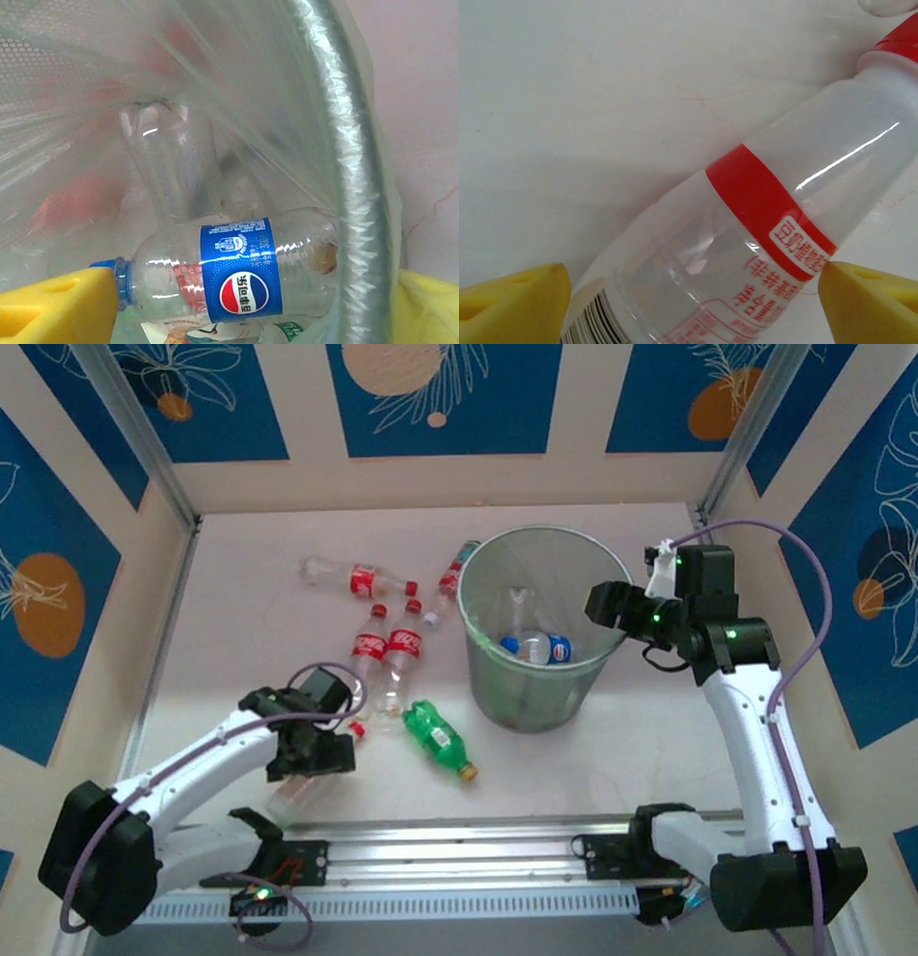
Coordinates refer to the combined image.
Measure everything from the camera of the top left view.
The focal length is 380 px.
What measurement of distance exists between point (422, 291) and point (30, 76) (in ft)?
0.766

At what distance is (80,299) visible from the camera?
7.9 cm

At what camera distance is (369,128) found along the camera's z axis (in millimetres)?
64

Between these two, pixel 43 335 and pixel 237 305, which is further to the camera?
pixel 237 305

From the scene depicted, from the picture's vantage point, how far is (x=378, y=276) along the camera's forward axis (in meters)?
0.061

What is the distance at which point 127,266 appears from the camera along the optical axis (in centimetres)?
22.8

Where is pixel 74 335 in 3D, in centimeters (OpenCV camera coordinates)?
(-3.0, 3.1, 7.6)

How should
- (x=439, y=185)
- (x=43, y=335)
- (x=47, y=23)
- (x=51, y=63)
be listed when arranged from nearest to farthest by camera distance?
(x=43, y=335) → (x=47, y=23) → (x=51, y=63) → (x=439, y=185)

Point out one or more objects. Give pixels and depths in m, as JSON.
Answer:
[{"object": "bin", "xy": [351, 141], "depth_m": 0.064}]

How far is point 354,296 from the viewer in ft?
0.202

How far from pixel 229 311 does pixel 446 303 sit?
0.155m

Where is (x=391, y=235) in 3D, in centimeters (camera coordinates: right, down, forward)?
(2.7, 1.0, 6.2)

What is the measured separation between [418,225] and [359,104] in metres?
0.277

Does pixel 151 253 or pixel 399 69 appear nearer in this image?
pixel 151 253

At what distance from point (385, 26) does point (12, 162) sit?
13.08 inches

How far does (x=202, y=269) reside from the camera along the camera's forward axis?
21.1 cm

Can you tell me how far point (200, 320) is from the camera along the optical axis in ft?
0.726

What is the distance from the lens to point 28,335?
0.219 ft
